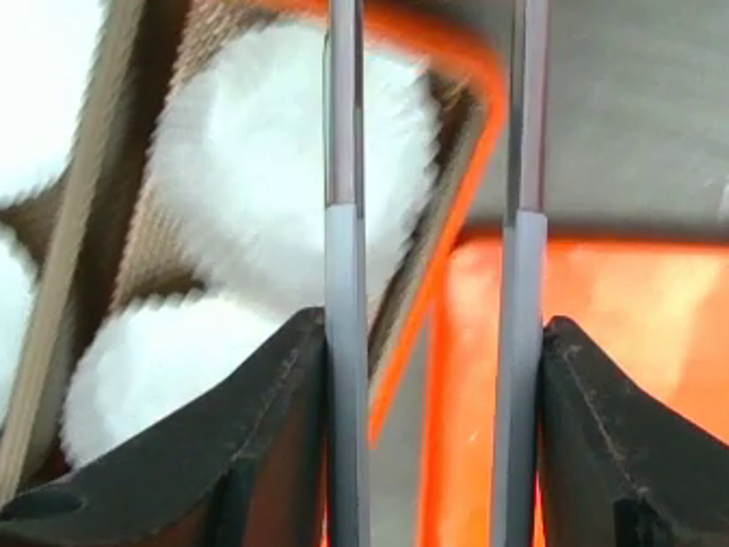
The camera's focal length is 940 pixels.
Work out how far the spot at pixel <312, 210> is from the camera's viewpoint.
31.3 cm.
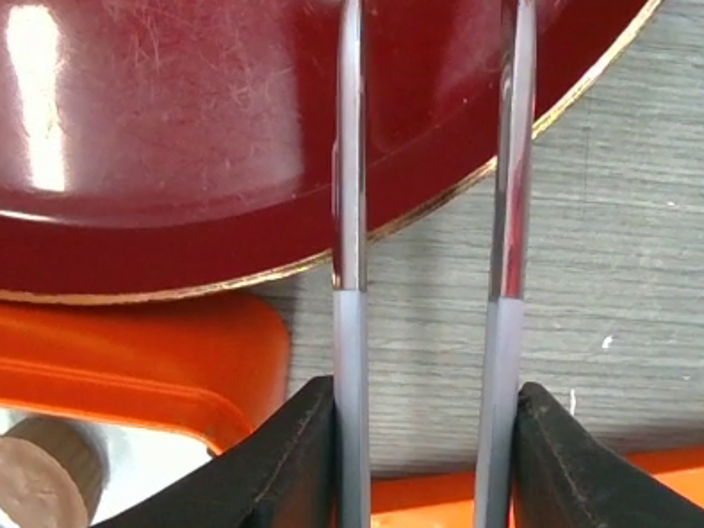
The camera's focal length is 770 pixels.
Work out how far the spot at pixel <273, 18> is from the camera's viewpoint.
18.0 cm.
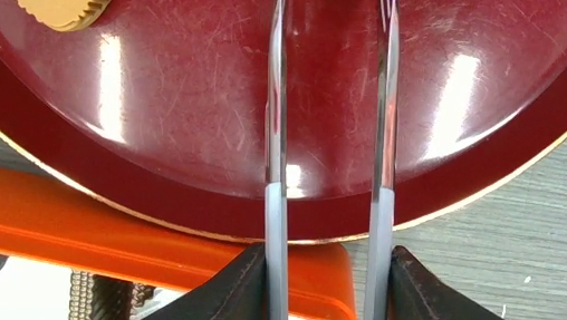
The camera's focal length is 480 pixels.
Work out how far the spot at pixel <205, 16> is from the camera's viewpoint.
19.9 cm.
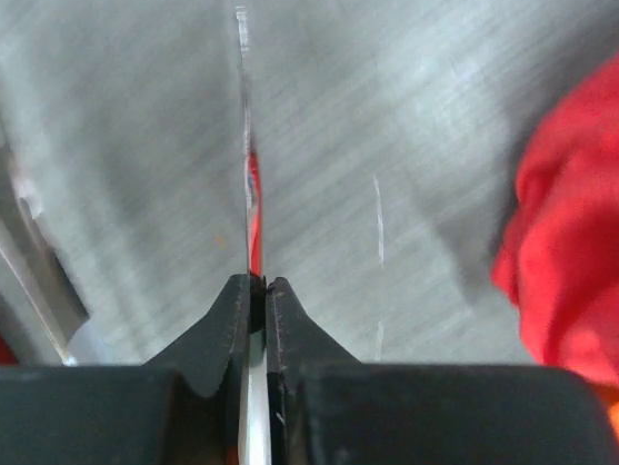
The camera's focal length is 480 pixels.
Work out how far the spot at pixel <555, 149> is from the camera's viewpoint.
13.9 cm.
